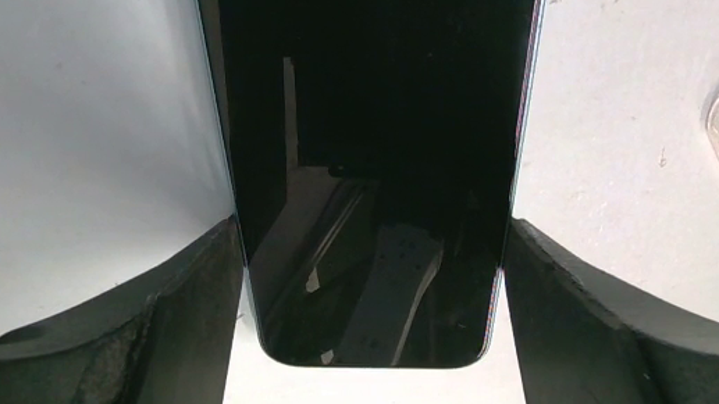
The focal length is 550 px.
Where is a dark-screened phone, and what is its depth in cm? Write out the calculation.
Location: (370, 78)
Opposite edges: (217, 104), (524, 102)
Size in pixels = √((524 - 217)² + (104 - 102)²) = 307 px
Real size ≈ 6.9 cm
Distance = focal length × real size / size in pixels = 550 × 6.9 / 307 = 12.4 cm
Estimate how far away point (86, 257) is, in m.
0.140
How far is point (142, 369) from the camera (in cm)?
8.3
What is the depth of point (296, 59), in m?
0.116
